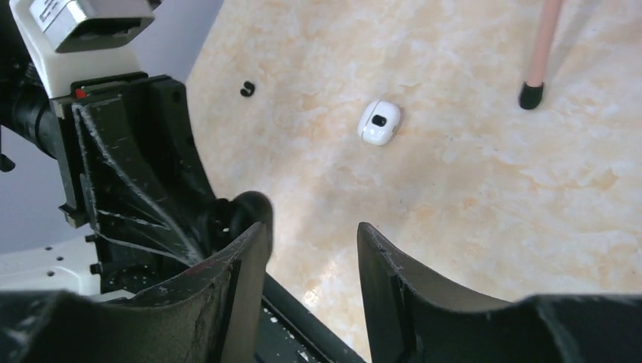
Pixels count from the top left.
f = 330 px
<question>Okay, point (182, 276) versus point (531, 23): which one's closer to the camera?</question>
<answer>point (182, 276)</answer>
<question>Is point (438, 165) nearer the camera than point (413, 327) is? Reply YES or NO.</question>
<answer>NO</answer>
<question>Estimate the camera's range to point (135, 237).</question>
<answer>around 22.5 cm</answer>
